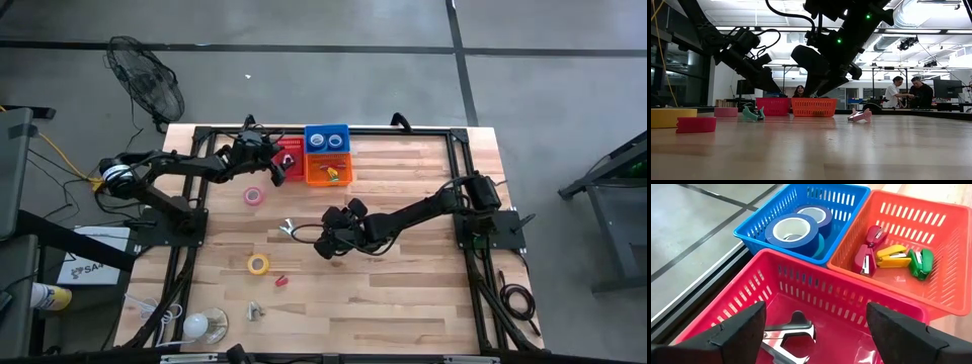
Input: Report the depth value at the red basket near <845, 299>. Reply in plain English.
Output: The picture puts the red basket near <845, 299> at a depth of 6.6 in.
Input: How far is the red basket near <845, 299> displaced sideways from the gripper fingers? Reply in plain English.
Output: The horizontal offset in the image from the tool tip to the red basket near <845, 299> is 1.2 in right.
Input: Tell me whether the black staple remover near <775, 343> is above or below the gripper axis in the wrist view, and how far. Reply in plain English.
Output: The gripper-frame vertical offset from the gripper line to the black staple remover near <775, 343> comes out to 1.9 in down.
Input: how far is the orange basket near <950, 247> off the gripper line vertically in the hand cam
Reply in plain English.
Output: In the wrist camera image, the vertical offset of the orange basket near <950, 247> from the gripper's pointing line is 1.0 in up.
Input: Find the gripper displacement, left-right and up-down in the camera view, that aligns it with the blue basket near <784, 203>. Reply in plain English.
Output: To center the blue basket near <784, 203> on the tool axis, the gripper moves 1.4 in left and 2.9 in up.
Input: To center the gripper on the orange basket near <950, 247>, go left or right? Reply in plain English.
Output: For alignment with the orange basket near <950, 247>, the direction of travel is right.
